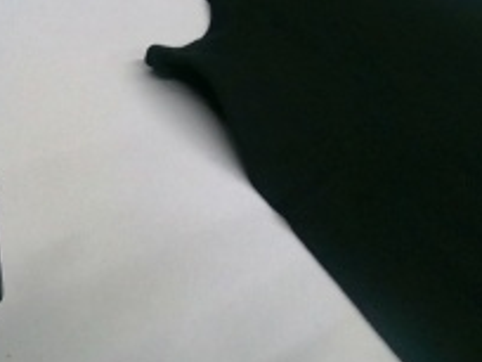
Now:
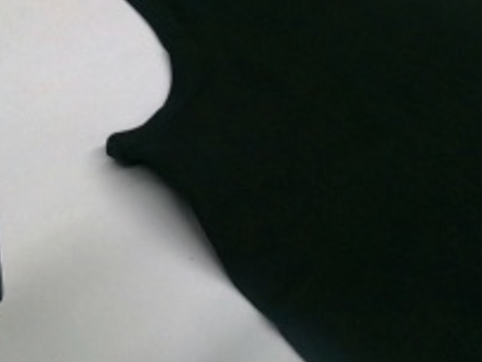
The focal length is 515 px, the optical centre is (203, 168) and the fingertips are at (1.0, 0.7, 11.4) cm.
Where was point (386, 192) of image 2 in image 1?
[402, 139]
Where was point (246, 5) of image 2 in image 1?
out of view
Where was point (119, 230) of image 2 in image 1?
[151, 127]
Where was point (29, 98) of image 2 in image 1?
[78, 11]
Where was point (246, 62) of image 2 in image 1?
[281, 21]
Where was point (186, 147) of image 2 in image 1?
[221, 69]
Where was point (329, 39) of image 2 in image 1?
[358, 18]
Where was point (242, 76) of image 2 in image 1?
[276, 30]
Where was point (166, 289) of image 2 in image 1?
[188, 176]
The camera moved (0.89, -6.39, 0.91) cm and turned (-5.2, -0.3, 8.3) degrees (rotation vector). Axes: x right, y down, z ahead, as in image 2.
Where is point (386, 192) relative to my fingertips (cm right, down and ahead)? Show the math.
In image 1: (402, 139)
Lens distortion: small
Without the rotation = (402, 139) rotated by (5.2, 0.3, -8.3) degrees = (398, 63)
Shift in y = 63 - 192 = -129 px
Pixels from centre = 63 - 168 = -105 px
Depth = (focal length * move down - pixels from centre * move ahead) / shift = (515 * (-6.39) - (-105) * 0.91) / (-129) = (-3290.85 - (-95.55)) / (-129) = -3195.3 / (-129) = 24.8 cm
Right of the camera = (x - centre x) * depth / focal length = (386 - 203) * 24.8 / 515 = 8.8 cm
Down from the camera = (y - centre y) * depth / focal length = (192 - 168) * 24.8 / 515 = 1.2 cm
Offset = (right, down, depth) - fingertips = (8.8, 1.2, 24.8) - (1.0, 0.7, 11.4) = (7.8, 0.5, 13.4) cm
Between the fingers? no
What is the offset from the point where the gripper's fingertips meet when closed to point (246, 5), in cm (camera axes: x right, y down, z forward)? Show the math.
In image 1: out of view, so can't triangulate
Depth by eye ~ 33.5 cm
Right of the camera = (x - centre x) * depth / focal length = (246 - 203) * 33.5 / 515 = 2.8 cm
Down from the camera = (y - centre y) * depth / focal length = (5 - 168) * 33.5 / 515 = -10.6 cm
Offset = (right, down, depth) - fingertips = (2.8, -10.6, 33.5) - (1.0, 0.7, 11.4) = (1.8, -11.3, 22.1) cm
Between the fingers? no
